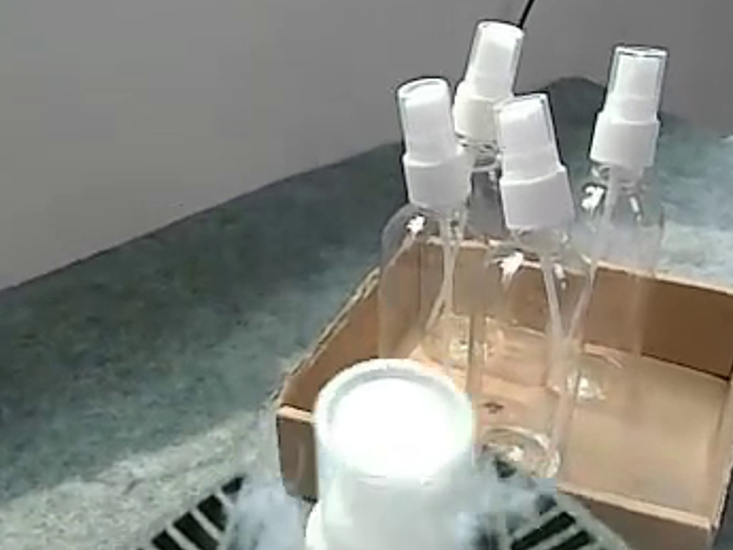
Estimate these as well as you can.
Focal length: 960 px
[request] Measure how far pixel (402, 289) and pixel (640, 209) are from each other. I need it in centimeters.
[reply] 9.8
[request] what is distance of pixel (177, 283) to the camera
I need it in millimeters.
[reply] 500
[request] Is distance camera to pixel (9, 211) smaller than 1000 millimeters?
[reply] yes
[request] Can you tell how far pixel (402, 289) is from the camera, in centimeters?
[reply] 36.1
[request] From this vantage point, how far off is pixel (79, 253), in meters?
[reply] 0.521
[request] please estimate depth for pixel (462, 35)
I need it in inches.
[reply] 26.3
